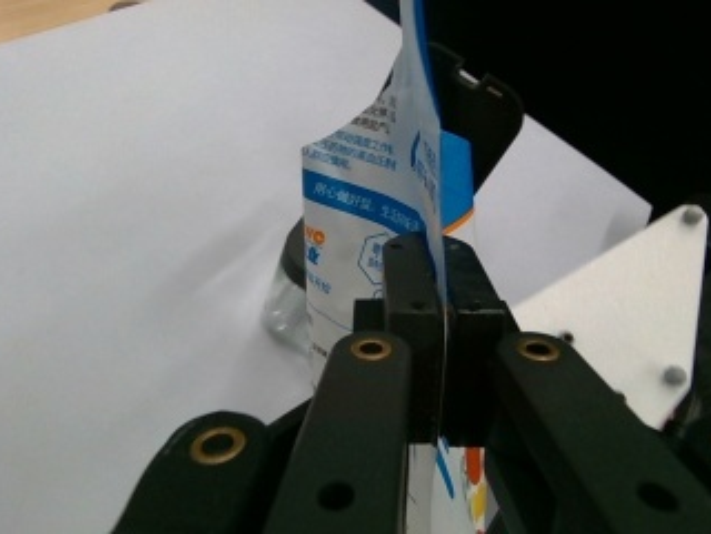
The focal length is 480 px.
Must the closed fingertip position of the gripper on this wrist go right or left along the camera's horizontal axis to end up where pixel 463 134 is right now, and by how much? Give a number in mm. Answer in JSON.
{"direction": "right", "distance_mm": 42}

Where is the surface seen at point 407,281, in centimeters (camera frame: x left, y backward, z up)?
(-1.0, -9.2, -0.3)

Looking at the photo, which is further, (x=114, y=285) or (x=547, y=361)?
(x=114, y=285)

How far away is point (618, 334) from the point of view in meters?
0.142

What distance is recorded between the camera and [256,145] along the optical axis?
0.385m

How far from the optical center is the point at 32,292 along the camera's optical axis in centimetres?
27.0

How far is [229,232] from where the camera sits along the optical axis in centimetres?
33.2

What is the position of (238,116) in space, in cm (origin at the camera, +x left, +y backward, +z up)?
(9.5, -39.8, 12.3)

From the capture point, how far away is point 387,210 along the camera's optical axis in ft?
0.445

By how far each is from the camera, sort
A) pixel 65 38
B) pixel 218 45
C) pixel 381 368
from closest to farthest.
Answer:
pixel 381 368
pixel 65 38
pixel 218 45

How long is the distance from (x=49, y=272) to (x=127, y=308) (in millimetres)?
47

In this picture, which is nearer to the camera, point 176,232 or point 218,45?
point 176,232

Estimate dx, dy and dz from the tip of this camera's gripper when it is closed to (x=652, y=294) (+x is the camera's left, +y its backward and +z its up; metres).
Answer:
(-0.076, -0.032, -0.007)

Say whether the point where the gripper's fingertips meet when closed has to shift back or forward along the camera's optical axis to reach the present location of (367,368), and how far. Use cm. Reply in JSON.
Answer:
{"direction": "back", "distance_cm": 4.0}

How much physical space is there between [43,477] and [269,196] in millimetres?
216

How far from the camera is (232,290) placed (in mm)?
309

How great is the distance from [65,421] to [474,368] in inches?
9.20

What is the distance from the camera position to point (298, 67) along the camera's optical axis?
0.461 m

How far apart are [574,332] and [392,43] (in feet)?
1.575

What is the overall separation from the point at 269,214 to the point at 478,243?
0.174 metres

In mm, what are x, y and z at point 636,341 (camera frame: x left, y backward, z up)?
(-84, -139, -22)

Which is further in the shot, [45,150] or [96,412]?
[45,150]

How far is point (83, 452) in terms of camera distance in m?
0.235

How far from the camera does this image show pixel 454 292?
0.087m

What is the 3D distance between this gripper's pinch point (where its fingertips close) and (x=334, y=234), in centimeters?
4.6

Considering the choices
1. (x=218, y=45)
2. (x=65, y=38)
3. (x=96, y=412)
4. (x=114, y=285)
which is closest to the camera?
(x=96, y=412)

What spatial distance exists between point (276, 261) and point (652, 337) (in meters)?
0.240
